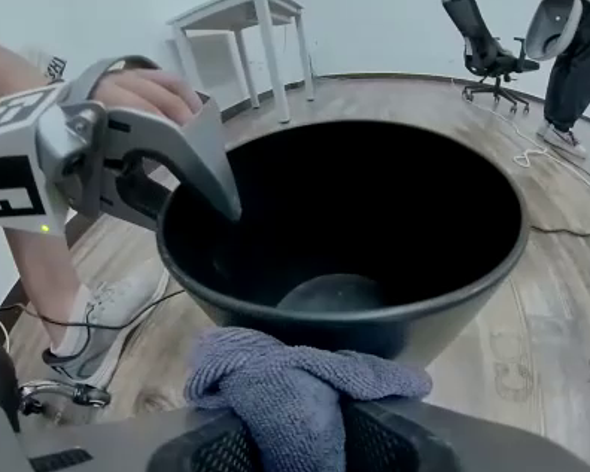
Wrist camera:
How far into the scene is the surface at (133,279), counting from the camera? That's 15.7in.
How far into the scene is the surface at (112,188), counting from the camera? That's 5.9in.
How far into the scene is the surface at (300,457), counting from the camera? That's 2.4in.
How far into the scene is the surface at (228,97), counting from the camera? That's 67.3in.
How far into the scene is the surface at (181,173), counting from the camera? That's 5.8in.
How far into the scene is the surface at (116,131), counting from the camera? That's 4.8in.
